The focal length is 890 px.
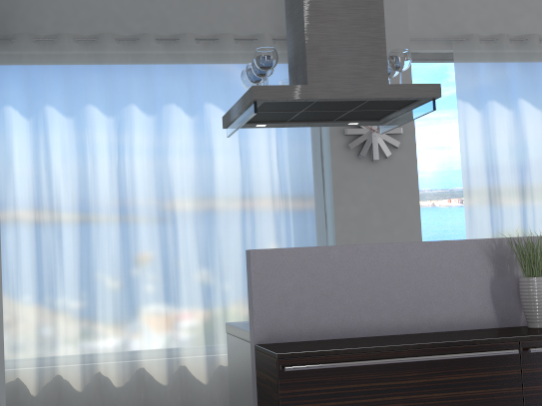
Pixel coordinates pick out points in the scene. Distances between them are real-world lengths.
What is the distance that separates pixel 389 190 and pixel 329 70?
10.2 feet

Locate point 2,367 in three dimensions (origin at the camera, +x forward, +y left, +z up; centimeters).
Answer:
(455, 139, -85)

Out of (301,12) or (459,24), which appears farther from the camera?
(459,24)

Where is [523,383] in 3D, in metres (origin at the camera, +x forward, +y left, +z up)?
(3.93, -1.11, -0.80)

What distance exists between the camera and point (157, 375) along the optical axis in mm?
6929

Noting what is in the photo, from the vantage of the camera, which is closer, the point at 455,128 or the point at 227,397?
the point at 227,397

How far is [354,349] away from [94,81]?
4040 millimetres

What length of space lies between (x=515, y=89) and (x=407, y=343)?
4.55m

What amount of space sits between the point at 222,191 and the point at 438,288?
312 centimetres

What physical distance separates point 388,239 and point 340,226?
1.40 ft

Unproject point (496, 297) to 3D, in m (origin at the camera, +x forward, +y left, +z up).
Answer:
(4.44, -1.12, -0.47)

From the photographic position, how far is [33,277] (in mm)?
6761

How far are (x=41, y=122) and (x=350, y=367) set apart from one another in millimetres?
4038

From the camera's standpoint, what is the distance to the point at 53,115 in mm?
6948

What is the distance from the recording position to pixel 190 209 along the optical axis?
7075 millimetres

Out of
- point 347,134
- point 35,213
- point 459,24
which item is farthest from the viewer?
point 459,24

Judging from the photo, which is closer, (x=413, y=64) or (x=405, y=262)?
(x=405, y=262)

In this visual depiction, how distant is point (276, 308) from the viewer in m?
4.20

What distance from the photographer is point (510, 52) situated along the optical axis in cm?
781

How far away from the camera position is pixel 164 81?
7.17 m

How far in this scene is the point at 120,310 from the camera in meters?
6.90

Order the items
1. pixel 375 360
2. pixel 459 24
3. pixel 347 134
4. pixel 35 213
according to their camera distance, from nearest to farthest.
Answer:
pixel 375 360
pixel 35 213
pixel 347 134
pixel 459 24

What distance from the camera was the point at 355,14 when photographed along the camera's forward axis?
446 cm
